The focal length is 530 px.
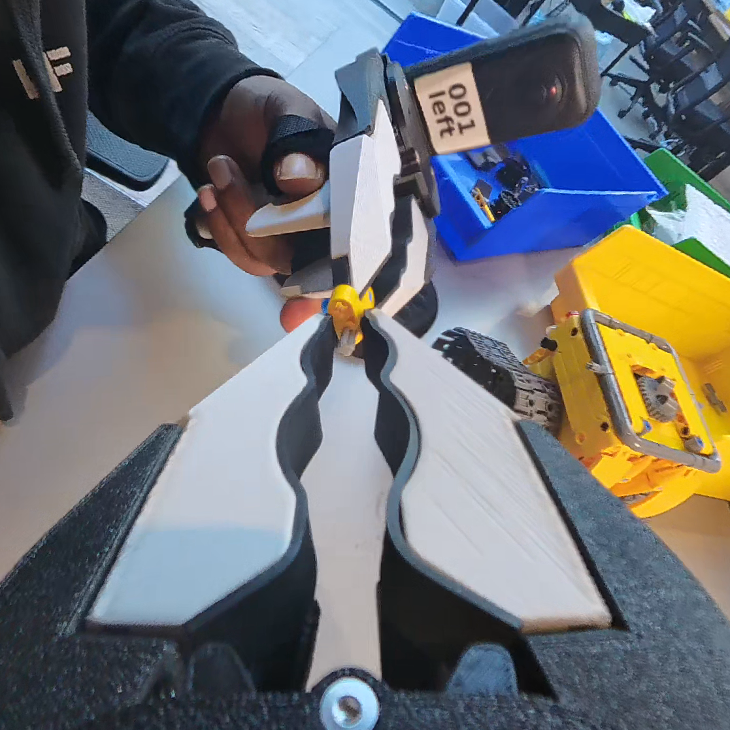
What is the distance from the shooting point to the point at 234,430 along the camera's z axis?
0.092 meters

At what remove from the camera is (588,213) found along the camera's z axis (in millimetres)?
529

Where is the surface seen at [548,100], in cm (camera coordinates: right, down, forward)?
(8.3, -11.9, 23.9)

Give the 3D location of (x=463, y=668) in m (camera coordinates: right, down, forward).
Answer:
(0.011, 0.033, 0.058)

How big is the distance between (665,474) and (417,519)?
290 millimetres

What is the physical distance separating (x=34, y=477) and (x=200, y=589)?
203 millimetres

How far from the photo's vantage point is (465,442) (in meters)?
0.091

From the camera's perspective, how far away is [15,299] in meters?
0.230

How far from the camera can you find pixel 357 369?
0.360 m

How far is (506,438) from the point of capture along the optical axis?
9.2cm

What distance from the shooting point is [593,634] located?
0.206 feet

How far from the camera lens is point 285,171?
201 millimetres

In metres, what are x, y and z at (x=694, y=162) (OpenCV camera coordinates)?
(2.252, -1.386, 3.650)

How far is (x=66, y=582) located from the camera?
0.218 feet
